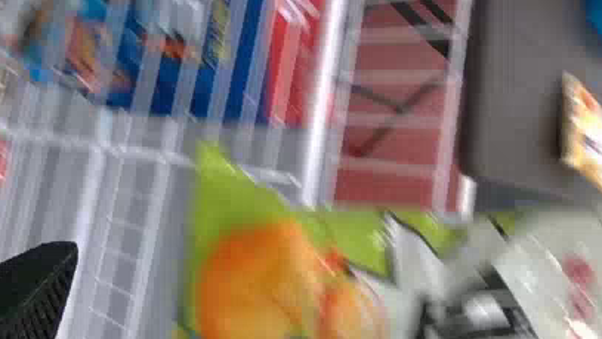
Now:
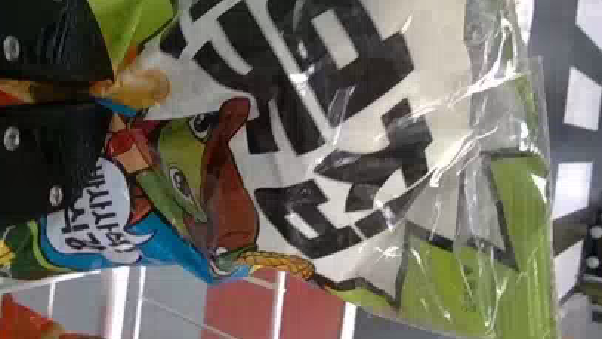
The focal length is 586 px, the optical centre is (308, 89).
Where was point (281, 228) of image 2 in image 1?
out of view
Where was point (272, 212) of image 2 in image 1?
out of view
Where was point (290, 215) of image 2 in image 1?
out of view
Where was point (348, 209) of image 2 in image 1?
out of view
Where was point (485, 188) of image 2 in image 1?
out of view
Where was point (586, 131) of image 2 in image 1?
out of view
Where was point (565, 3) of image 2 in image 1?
out of view
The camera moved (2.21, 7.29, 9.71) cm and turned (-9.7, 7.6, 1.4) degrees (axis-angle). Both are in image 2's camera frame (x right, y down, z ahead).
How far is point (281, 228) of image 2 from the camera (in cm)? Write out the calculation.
In image 1: out of view, so can't triangulate
Depth ~ 13.8 cm
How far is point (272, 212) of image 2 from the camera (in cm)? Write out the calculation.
In image 1: out of view, so can't triangulate
Depth ~ 13.8 cm
